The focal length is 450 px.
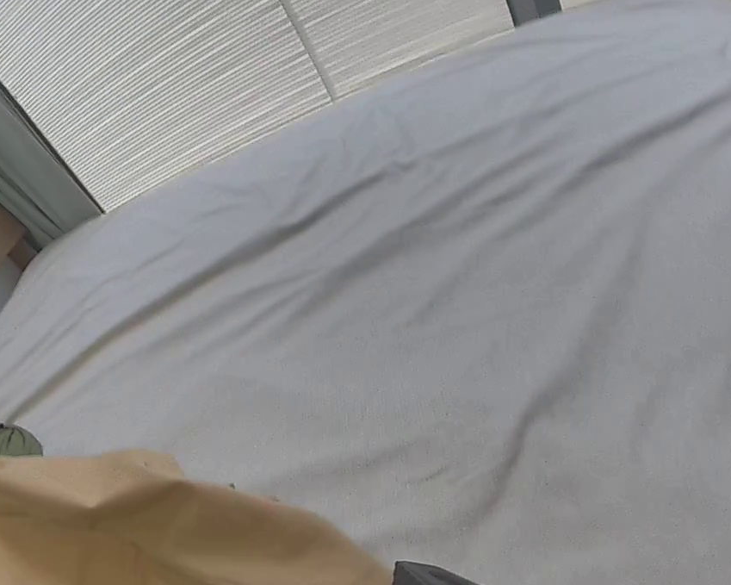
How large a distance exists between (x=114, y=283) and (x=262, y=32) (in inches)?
31.12

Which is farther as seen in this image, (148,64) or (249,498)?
(148,64)

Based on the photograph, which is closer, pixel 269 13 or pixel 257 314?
pixel 257 314

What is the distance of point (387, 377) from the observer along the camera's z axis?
15.60 inches

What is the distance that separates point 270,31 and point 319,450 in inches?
44.22

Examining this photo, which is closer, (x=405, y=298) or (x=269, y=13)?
(x=405, y=298)

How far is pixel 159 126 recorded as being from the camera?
3.905ft

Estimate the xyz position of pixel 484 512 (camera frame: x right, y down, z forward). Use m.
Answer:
(0.085, 0.138, 0.286)

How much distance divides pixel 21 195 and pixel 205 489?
1341 millimetres

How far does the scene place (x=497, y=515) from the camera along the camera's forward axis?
0.282 metres

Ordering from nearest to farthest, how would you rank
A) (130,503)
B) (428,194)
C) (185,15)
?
(130,503) → (428,194) → (185,15)

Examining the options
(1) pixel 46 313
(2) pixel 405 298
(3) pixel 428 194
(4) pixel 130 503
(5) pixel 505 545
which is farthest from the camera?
(1) pixel 46 313

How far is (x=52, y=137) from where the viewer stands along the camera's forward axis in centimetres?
113.3

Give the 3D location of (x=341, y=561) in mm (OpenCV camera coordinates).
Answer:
(-4, 143, 222)

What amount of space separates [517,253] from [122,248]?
802 millimetres

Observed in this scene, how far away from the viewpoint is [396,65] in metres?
1.218

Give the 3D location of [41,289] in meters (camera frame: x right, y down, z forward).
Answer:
(-0.800, -0.027, 0.924)

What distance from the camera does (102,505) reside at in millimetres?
208

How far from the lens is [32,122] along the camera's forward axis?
3.604ft

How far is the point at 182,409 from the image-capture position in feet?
1.448

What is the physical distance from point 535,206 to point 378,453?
0.322 m

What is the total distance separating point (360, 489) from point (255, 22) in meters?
1.173

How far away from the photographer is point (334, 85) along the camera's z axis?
1.222 meters
